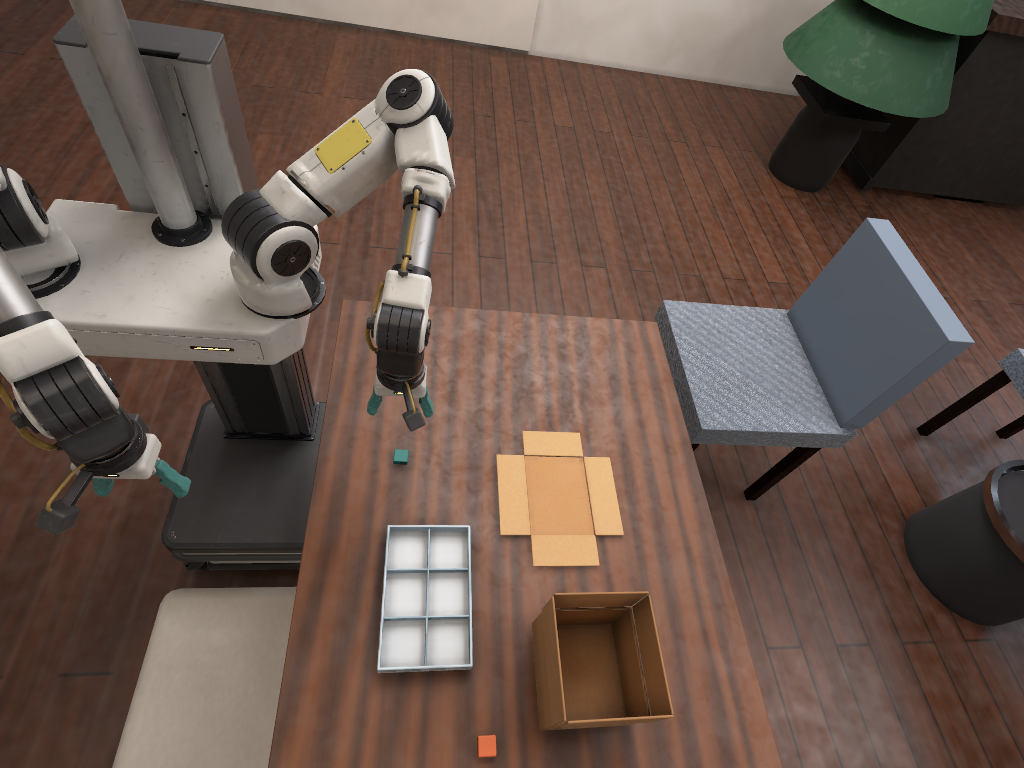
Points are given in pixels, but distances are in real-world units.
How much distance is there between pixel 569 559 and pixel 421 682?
0.309 meters

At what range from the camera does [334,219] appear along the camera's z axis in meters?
2.465

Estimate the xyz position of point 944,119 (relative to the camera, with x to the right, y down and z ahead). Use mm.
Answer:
(2385, -1459, 3038)

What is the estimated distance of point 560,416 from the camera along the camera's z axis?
114.8 centimetres

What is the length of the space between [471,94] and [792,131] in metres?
1.888

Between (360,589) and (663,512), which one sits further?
(663,512)

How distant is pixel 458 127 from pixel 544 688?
296.2 cm

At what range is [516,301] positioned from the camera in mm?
2360

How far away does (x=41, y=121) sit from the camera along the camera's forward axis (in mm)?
2513

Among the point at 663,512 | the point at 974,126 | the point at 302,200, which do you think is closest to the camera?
the point at 302,200

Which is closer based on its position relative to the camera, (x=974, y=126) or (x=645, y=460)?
(x=645, y=460)

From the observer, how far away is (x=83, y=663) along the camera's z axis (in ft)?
4.506

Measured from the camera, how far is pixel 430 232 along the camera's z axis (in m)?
0.733

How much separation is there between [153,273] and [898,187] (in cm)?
401.6

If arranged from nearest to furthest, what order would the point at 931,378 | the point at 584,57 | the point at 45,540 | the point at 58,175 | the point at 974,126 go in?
the point at 45,540 → the point at 58,175 → the point at 931,378 → the point at 974,126 → the point at 584,57

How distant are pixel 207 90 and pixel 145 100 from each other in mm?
83

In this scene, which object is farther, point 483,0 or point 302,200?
point 483,0

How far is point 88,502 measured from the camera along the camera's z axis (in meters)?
1.595

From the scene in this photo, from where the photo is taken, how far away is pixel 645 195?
299.2cm

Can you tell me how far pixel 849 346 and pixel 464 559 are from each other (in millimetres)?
1264

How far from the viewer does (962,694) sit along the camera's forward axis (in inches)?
67.02

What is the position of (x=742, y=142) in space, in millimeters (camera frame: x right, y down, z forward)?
(1476, -1546, 3527)

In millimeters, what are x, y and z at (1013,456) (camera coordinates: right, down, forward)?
(2118, 306, 2326)
